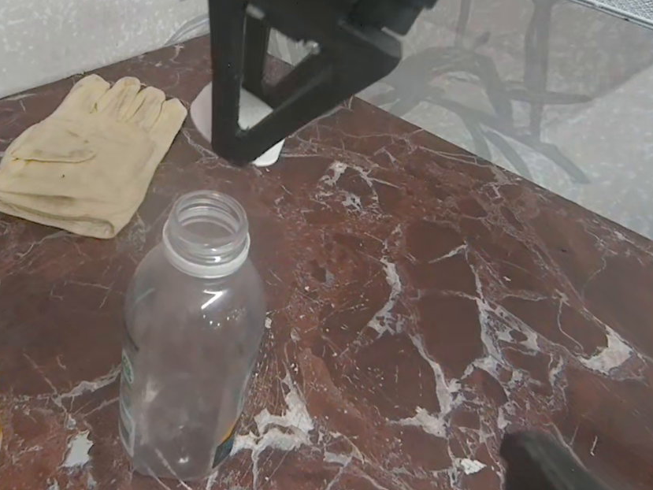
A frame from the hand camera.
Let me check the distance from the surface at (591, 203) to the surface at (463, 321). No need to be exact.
365 mm
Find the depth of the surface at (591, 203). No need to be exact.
750 mm
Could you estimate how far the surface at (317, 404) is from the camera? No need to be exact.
386 mm
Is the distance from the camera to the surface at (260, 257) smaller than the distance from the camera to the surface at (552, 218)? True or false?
true
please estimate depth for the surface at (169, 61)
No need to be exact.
692 mm
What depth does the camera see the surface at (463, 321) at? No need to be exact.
485 mm
